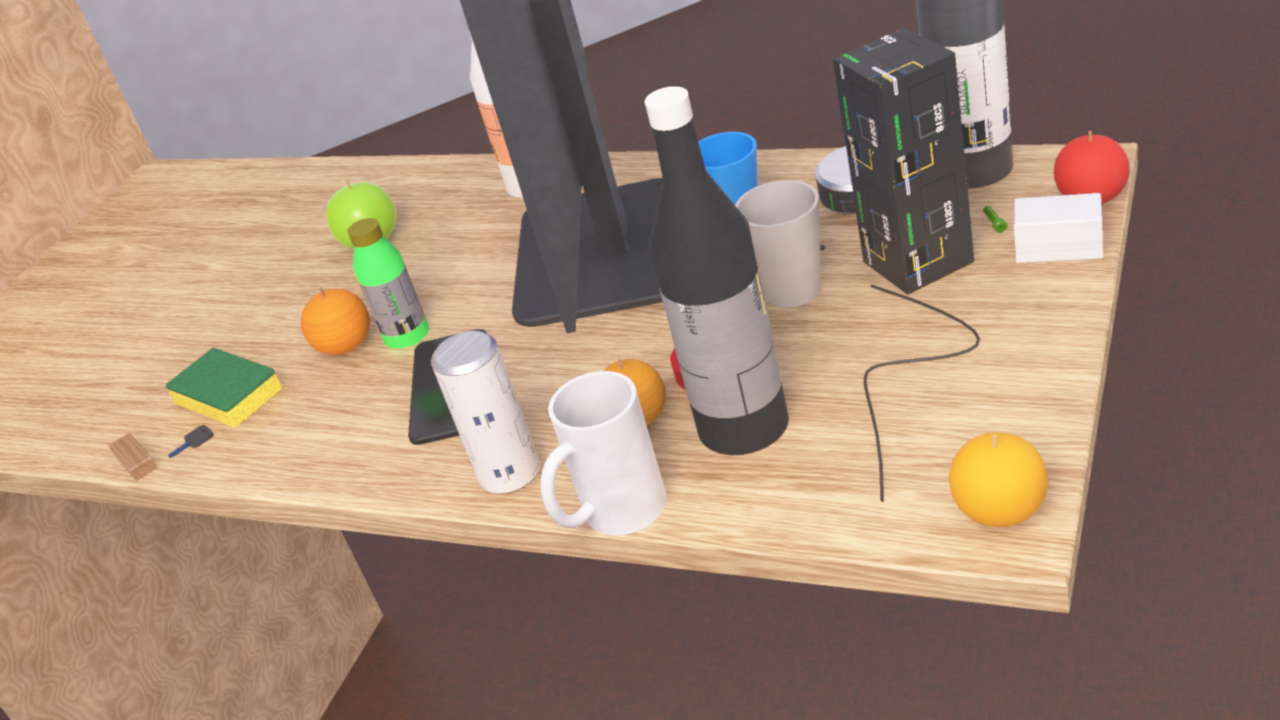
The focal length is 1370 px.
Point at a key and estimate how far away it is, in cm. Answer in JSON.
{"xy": [194, 439], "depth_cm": 127.2}
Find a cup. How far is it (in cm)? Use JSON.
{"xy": [786, 241], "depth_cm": 117.9}
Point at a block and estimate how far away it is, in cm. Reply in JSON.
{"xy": [132, 456], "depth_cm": 125.3}
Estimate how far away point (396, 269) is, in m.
1.278
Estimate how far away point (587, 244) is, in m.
1.375
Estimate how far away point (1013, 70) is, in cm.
336.1
